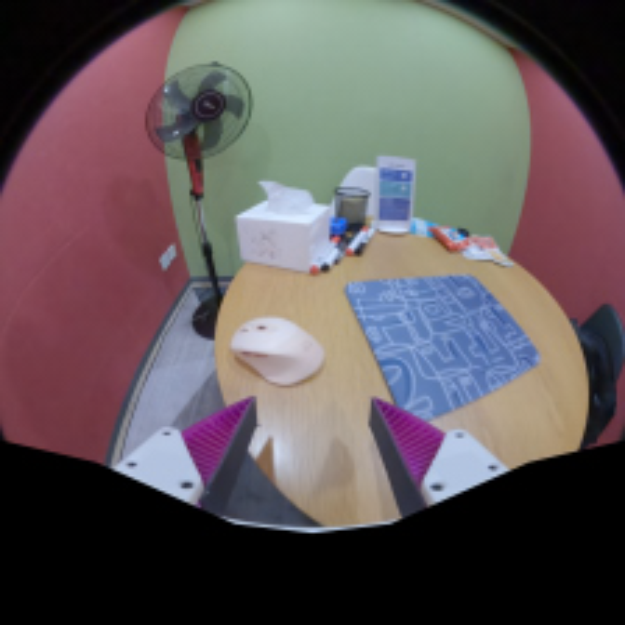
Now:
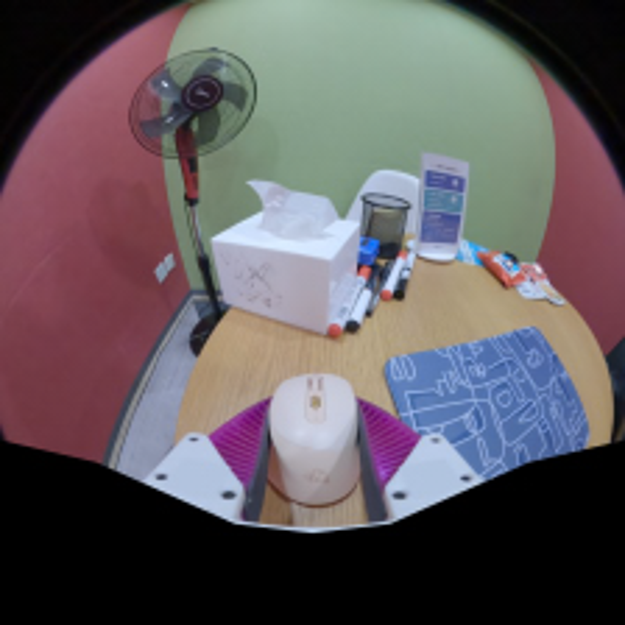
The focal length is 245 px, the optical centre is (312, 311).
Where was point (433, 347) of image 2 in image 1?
[379, 278]
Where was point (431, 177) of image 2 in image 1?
[384, 172]
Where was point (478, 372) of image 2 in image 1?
[411, 293]
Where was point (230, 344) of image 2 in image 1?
[248, 280]
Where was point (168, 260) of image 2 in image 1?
[171, 251]
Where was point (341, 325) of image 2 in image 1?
[318, 266]
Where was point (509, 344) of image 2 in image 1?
[441, 282]
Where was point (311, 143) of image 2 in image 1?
[298, 145]
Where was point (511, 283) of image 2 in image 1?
[455, 248]
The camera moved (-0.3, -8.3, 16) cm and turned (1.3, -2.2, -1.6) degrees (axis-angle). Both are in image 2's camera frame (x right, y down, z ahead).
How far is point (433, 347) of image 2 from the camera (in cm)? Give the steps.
In image 1: (379, 278)
Lens distortion: too large to triangulate
Depth by eye: about 25.2 cm
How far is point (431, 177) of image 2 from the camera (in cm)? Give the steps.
In image 1: (384, 172)
Lens distortion: too large to triangulate
Depth by eye: about 33.2 cm
